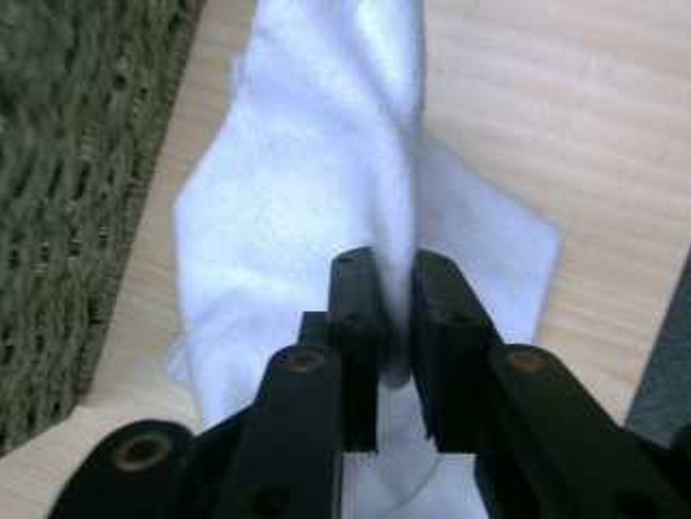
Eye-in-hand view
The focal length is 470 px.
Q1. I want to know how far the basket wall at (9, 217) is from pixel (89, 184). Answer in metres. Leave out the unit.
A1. 0.026

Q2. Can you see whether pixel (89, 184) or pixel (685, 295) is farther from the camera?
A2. pixel (685, 295)

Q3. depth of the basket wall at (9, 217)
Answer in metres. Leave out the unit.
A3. 0.110

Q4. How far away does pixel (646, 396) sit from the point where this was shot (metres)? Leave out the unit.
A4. 0.785

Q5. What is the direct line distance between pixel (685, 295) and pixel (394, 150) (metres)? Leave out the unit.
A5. 0.866

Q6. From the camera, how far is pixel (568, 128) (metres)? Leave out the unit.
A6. 0.146

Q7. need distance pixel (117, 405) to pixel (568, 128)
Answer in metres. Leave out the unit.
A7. 0.181

